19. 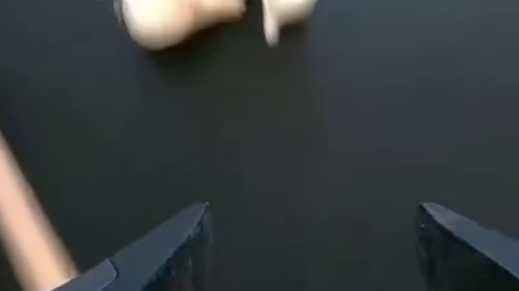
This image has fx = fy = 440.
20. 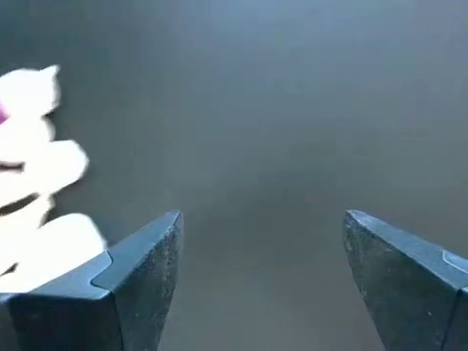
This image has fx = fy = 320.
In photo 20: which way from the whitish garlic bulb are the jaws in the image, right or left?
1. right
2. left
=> 1.
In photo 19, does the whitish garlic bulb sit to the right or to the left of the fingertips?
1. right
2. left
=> 2.
